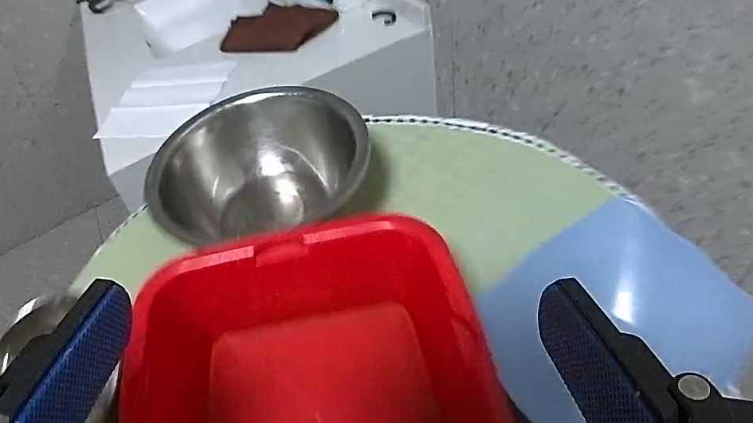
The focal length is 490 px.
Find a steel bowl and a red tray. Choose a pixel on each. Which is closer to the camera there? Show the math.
Steel bowl: at (269, 158), depth ≈ 50.2 cm
Red tray: at (313, 402), depth ≈ 31.1 cm
Comparison: 31.1 < 50.2
Closer to the camera: red tray
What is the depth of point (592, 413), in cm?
8.4
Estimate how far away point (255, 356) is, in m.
0.346
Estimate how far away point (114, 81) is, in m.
0.902
